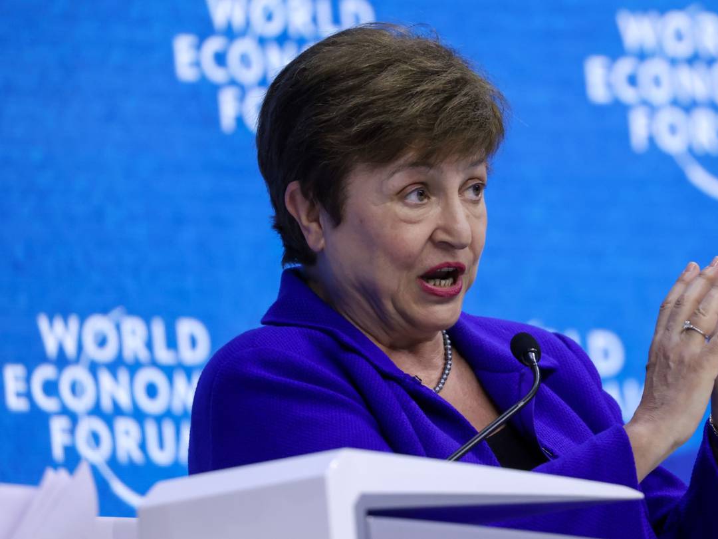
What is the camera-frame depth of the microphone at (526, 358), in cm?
554.6
